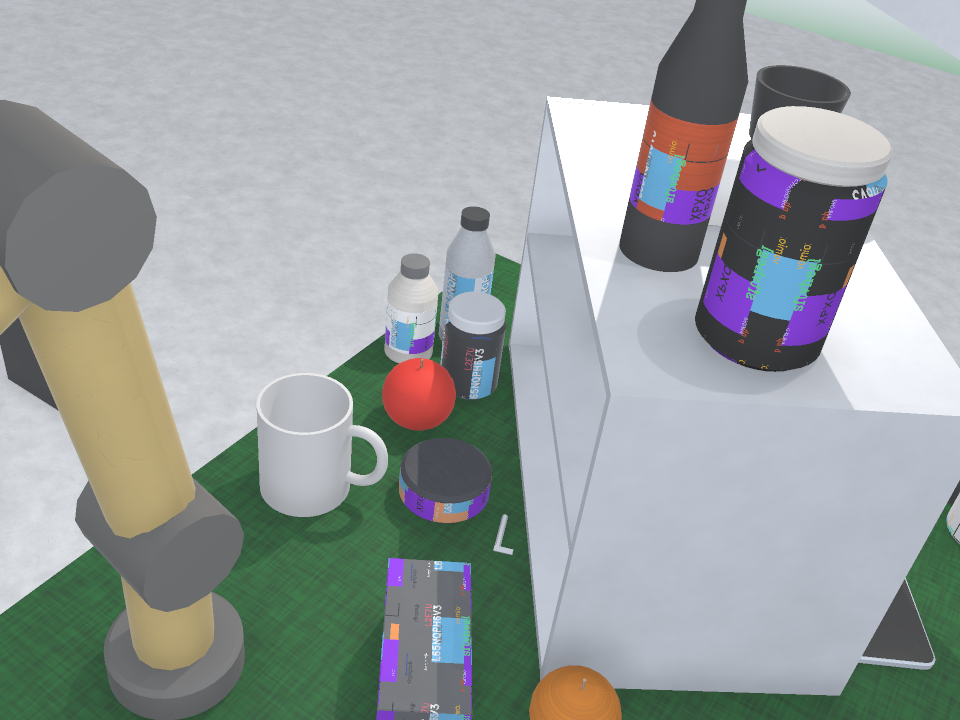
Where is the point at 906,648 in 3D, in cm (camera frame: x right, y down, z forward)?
(36.0, 24.3, 84.4)

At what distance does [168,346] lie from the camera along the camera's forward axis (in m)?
2.55

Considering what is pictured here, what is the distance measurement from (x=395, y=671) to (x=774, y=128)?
0.44 metres

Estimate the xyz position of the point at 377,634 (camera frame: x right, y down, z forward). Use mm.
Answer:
(-83, 222, 809)

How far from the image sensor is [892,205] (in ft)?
11.90

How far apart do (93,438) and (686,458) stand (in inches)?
14.14

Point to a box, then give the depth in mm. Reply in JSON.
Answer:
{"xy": [426, 642], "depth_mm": 721}

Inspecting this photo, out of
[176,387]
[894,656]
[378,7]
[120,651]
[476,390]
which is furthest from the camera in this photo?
[378,7]

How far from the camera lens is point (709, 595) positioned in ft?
2.38

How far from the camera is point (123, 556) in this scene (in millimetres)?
637

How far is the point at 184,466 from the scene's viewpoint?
0.63m

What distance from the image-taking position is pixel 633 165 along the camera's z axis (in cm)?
85.8

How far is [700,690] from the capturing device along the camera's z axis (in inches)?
31.42

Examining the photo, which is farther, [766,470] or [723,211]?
[723,211]

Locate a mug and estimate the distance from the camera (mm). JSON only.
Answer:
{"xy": [309, 458], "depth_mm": 857}

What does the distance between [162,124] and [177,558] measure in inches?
125.10

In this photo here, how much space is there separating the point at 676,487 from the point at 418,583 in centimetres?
22.3

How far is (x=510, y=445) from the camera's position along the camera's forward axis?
100.4cm

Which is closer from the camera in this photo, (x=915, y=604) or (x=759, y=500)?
(x=759, y=500)
